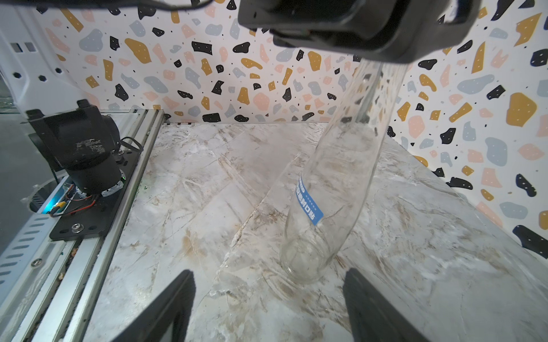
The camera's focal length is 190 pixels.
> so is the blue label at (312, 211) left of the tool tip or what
no
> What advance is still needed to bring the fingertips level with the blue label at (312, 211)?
3.6 in
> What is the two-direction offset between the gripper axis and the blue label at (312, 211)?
1.6 in right and 1.2 in down
